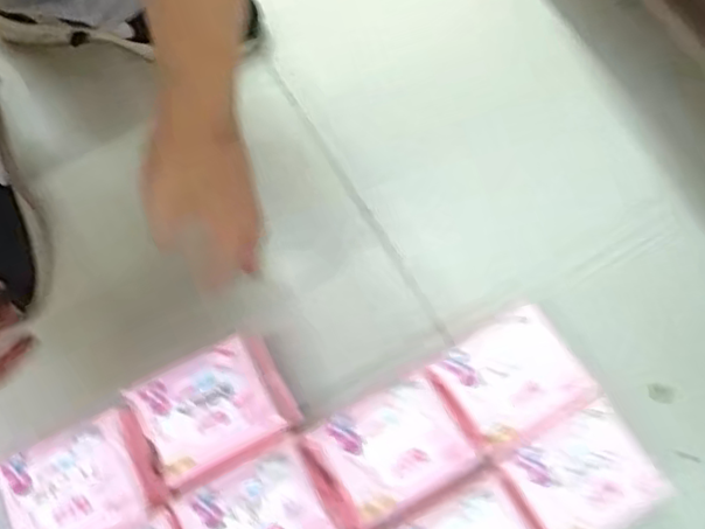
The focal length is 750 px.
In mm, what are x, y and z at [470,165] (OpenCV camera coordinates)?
(119, -100, 751)

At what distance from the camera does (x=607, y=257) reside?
0.721 metres

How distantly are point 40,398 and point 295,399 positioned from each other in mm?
257

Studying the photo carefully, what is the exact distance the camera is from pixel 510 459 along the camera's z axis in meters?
0.565

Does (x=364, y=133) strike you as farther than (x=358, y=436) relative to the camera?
Yes

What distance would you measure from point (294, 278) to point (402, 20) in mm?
317

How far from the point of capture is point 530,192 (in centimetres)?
74.9

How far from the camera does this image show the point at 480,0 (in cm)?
81.8

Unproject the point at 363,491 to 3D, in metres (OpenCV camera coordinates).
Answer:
(0.008, 0.165, 0.550)

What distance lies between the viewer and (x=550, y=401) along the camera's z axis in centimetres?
57.7

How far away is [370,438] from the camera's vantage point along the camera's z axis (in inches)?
22.04

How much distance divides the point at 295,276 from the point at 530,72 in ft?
1.080

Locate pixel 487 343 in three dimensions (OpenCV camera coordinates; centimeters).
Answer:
(10.6, 6.2, 59.2)

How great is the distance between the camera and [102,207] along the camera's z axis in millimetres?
757

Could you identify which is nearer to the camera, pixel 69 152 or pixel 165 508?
pixel 165 508

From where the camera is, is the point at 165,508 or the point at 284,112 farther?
the point at 284,112

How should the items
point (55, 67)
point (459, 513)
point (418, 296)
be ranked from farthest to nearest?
1. point (55, 67)
2. point (418, 296)
3. point (459, 513)

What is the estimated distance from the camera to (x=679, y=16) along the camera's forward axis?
2.022 ft

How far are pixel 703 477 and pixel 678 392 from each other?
0.071 m

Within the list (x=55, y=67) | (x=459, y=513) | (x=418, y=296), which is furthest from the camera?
(x=55, y=67)

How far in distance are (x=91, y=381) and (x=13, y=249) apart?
0.146 m

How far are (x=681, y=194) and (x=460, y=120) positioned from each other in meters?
0.224

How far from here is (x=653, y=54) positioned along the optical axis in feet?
2.433
